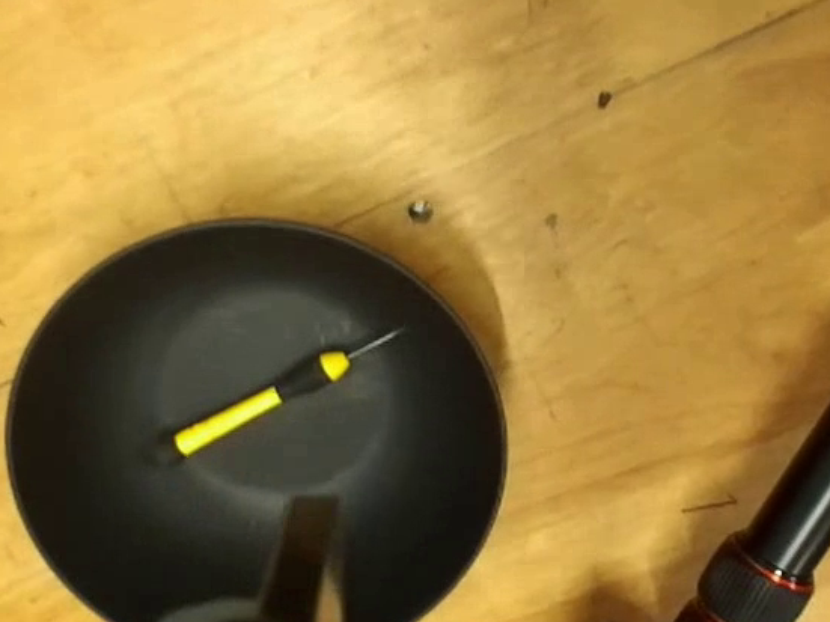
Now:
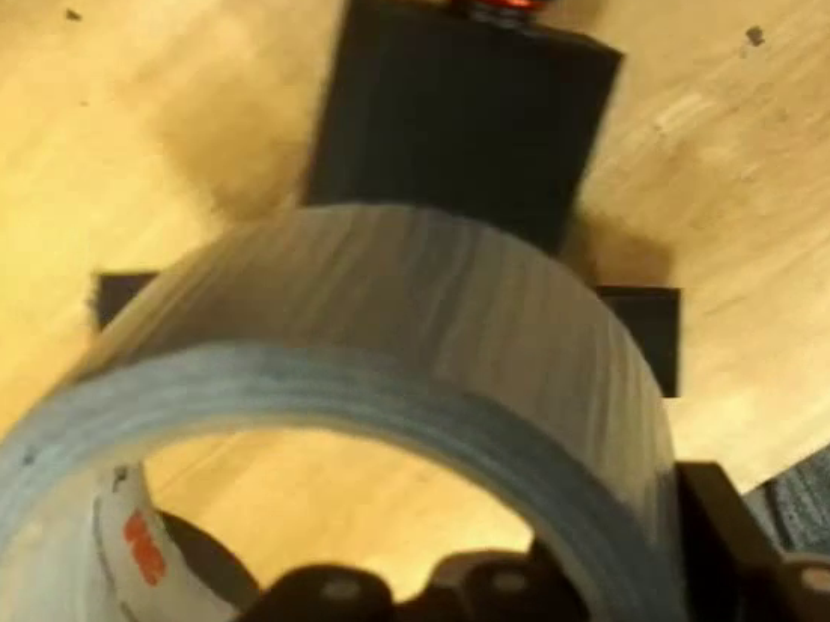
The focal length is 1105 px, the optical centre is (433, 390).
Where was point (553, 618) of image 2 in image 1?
on the gripper
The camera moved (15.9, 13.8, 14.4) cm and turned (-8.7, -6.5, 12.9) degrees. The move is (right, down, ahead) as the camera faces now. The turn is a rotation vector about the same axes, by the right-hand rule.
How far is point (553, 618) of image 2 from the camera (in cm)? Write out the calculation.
Match in image 1: it moves with the camera, so can't triangulate
Depth by eye ≈ 12.1 cm
